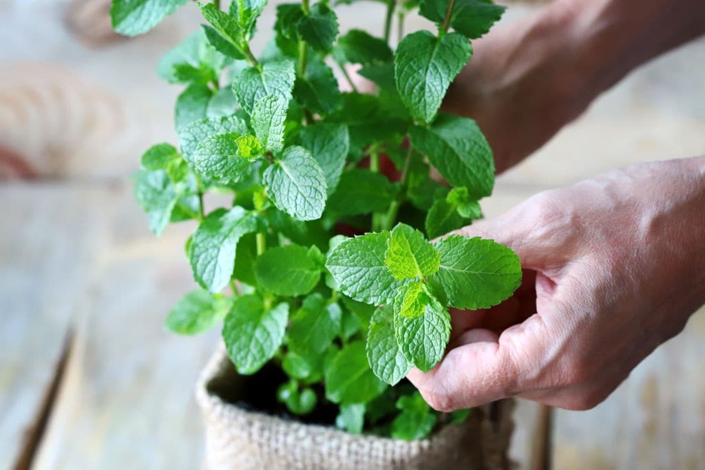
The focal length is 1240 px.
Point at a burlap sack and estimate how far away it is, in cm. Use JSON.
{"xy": [334, 444], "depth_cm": 56.3}
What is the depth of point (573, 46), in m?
0.648
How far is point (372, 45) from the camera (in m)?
0.564
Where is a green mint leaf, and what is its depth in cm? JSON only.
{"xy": [476, 271], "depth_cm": 48.8}
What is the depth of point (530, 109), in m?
0.652
